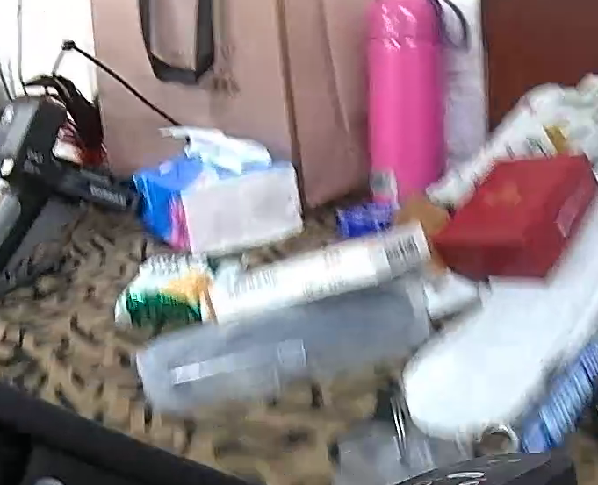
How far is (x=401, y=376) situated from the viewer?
1.046 feet

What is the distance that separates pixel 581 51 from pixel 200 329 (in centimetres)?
33.6

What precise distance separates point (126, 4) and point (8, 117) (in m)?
0.166

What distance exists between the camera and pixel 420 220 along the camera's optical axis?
0.416 m

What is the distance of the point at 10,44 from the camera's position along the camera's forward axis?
3.588 feet

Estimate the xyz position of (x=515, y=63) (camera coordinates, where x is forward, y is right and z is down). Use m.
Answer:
(0.490, 0.164, -0.147)

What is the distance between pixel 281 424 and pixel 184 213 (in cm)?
24.1

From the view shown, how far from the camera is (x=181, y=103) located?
0.658 metres

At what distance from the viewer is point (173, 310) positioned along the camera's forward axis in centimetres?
41.4

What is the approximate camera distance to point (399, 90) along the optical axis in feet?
1.723

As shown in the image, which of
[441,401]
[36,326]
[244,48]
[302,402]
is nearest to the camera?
[441,401]

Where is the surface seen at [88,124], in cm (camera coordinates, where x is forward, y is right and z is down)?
(80.8, -27.1, -15.7)

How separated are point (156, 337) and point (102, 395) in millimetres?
68

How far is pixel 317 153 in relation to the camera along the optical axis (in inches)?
22.16

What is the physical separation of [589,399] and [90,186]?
48.9cm

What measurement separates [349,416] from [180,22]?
0.469m

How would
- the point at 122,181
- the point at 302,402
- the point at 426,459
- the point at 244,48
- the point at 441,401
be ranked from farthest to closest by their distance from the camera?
the point at 122,181 → the point at 244,48 → the point at 302,402 → the point at 441,401 → the point at 426,459

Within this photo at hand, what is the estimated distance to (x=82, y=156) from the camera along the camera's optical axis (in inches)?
32.68

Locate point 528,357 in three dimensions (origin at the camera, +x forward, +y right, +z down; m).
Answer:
(0.292, 0.107, 0.052)

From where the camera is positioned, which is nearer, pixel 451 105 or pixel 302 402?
pixel 302 402

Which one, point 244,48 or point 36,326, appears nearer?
point 36,326

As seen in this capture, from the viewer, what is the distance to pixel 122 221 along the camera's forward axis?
26.30 inches
